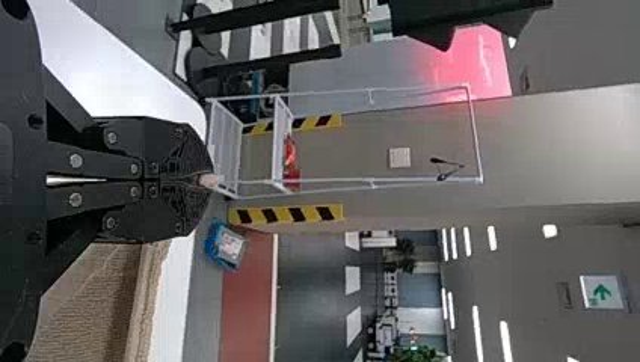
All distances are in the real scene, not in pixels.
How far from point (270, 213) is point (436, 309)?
14023mm

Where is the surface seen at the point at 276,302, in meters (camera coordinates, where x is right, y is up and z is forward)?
(-0.397, -1.131, 2.999)

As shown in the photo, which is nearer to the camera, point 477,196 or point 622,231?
point 477,196

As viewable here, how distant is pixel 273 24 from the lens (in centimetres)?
337.0

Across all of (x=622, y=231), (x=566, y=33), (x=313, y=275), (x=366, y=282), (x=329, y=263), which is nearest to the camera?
(x=622, y=231)

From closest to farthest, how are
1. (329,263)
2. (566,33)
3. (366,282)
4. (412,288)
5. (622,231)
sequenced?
(622,231)
(566,33)
(329,263)
(366,282)
(412,288)

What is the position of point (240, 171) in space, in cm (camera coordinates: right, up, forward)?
(-55.7, 5.9, 229.7)

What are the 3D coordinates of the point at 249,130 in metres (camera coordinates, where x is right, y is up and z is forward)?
(-0.505, 0.354, 2.350)

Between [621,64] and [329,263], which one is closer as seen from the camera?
[621,64]

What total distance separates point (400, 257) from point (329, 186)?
13248 mm

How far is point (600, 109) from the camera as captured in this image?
1.798 metres

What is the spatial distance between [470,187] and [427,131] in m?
0.424

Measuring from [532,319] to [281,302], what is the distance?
329.1 cm

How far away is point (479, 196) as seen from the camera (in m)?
1.836

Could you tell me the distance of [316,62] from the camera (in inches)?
96.30

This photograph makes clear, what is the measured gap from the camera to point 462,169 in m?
1.896

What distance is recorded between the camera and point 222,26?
2.022 metres

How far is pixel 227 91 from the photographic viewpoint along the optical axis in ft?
7.577

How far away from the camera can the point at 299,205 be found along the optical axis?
2.100 m

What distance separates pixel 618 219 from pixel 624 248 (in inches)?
17.82

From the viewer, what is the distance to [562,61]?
125.60 inches

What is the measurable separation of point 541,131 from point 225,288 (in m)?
2.149
